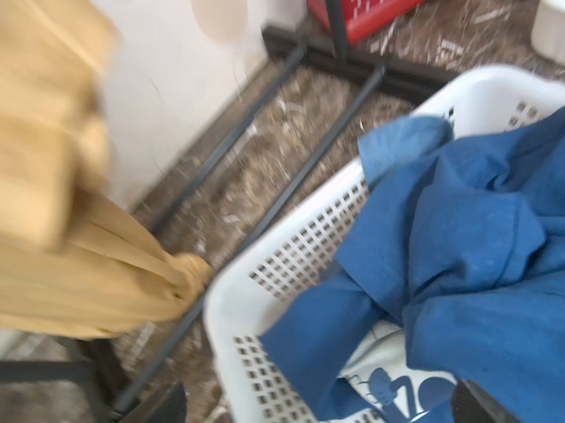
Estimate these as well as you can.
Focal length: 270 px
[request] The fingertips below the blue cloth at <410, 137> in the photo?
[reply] Yes.
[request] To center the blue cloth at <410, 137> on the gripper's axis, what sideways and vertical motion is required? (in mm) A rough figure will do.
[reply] 80mm right / 57mm up.
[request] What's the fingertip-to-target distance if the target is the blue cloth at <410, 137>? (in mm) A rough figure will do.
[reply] Approx. 216mm.
